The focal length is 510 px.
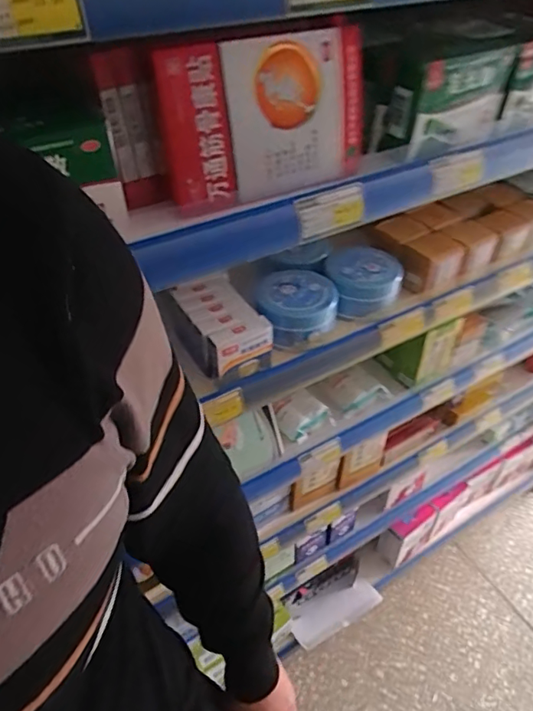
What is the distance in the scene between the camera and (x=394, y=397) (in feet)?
2.622

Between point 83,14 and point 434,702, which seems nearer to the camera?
point 83,14

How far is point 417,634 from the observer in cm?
123.3

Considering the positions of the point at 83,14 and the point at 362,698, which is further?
the point at 362,698

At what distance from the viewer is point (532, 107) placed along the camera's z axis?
0.550 m

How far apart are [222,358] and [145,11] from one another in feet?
0.992

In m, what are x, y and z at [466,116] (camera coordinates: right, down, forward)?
(0.194, -0.231, 0.497)

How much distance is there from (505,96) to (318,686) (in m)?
1.203

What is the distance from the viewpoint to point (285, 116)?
1.343 ft

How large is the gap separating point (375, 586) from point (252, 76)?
1.162m

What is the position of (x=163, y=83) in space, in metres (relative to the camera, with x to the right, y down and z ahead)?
(-0.073, -0.193, 0.365)

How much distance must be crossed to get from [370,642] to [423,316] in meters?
0.923

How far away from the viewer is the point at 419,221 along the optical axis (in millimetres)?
703

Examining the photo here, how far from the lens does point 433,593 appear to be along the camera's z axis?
1.303 metres

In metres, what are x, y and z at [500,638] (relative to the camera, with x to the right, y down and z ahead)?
(0.562, 0.680, 1.234)

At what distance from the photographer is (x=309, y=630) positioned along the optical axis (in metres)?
1.104

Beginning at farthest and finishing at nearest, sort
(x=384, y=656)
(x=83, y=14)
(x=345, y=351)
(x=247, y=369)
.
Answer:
(x=384, y=656), (x=345, y=351), (x=247, y=369), (x=83, y=14)

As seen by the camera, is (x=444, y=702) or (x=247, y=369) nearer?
(x=247, y=369)

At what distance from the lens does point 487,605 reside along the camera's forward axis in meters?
1.289

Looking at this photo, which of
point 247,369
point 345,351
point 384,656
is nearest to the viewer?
point 247,369

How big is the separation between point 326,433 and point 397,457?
0.258 m

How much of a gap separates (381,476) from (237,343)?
21.63 inches

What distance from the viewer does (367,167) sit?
0.461 meters
